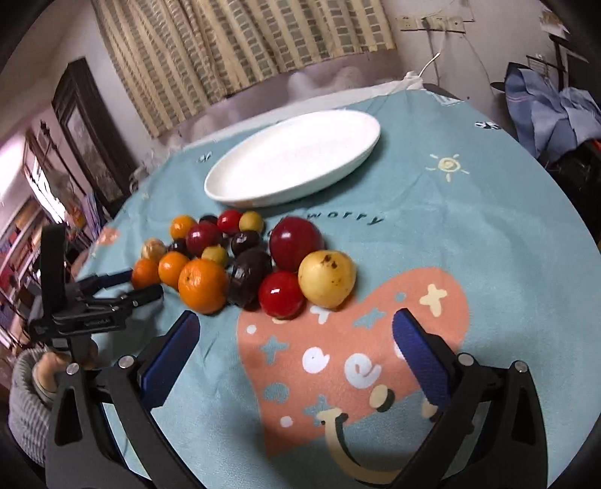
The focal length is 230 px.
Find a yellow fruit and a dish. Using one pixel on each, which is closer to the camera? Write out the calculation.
Yellow fruit: pixel (327, 277), depth: about 13.4 cm
Dish: pixel (293, 160), depth: about 31.7 cm
Comparison: 13.4 < 31.7
Answer: yellow fruit
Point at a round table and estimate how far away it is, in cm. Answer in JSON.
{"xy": [470, 211], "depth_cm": 13.7}
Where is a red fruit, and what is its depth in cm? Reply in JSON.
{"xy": [281, 293], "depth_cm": 14.7}
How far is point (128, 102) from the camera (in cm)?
101.9
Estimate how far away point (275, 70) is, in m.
0.790
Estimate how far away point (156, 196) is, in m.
0.478
